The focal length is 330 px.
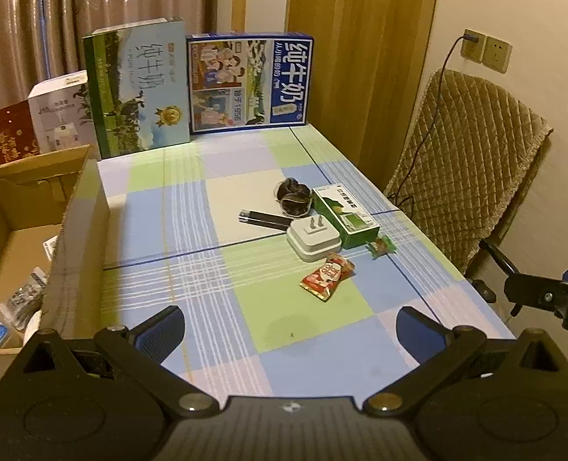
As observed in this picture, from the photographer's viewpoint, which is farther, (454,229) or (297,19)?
(454,229)

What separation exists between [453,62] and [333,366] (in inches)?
37.18

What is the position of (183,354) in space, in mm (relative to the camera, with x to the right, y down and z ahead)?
(-108, 133, 319)

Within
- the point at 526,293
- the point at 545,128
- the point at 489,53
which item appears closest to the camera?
the point at 526,293

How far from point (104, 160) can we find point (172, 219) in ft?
0.909

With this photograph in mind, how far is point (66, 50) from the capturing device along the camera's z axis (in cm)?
103.7

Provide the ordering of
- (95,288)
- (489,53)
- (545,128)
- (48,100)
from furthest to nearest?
(489,53) → (545,128) → (48,100) → (95,288)

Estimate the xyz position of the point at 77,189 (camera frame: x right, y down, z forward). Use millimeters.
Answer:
(-239, -47, 318)

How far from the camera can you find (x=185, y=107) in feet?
2.046

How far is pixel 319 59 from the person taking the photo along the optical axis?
0.778m

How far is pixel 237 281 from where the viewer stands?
406mm

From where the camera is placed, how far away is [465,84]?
74.1 cm

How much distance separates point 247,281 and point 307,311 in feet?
0.278

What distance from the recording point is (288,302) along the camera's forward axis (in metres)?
0.385

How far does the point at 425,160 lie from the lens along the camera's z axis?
933 millimetres

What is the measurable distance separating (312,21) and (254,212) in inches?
22.00

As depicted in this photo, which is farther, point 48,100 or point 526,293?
point 48,100

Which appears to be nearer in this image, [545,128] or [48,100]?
[48,100]

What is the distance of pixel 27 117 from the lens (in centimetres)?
47.7

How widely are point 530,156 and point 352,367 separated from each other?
67.0 cm

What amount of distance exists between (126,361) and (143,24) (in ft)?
2.059

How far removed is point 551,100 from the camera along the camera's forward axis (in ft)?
1.791

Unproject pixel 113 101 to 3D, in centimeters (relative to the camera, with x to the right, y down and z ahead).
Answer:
(-33.9, -25.4, 54.1)
